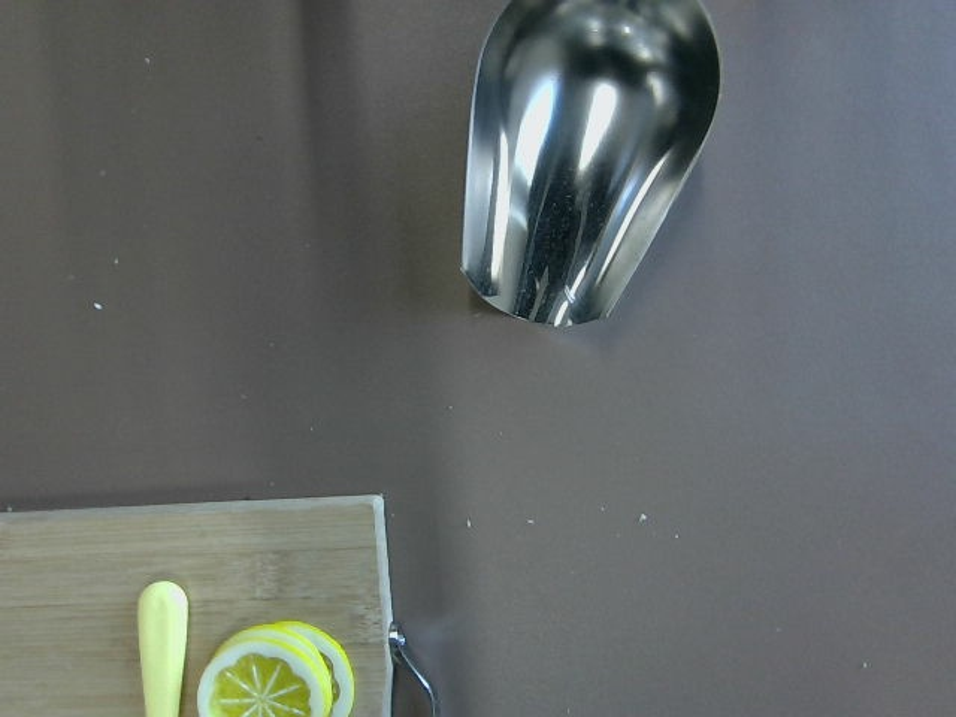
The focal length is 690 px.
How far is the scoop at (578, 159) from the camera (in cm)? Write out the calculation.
Actual size ≈ 9.2 cm
Opposite edges: (466, 152), (691, 167)
Size in the image = √((691 - 466)² + (167 - 152)²) = 225 px
Depth = focal length × actual size / size in the image = 690 × 9.2 / 225 = 28.2 cm
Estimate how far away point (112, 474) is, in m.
0.34
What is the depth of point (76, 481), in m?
0.34
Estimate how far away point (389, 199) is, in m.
0.32
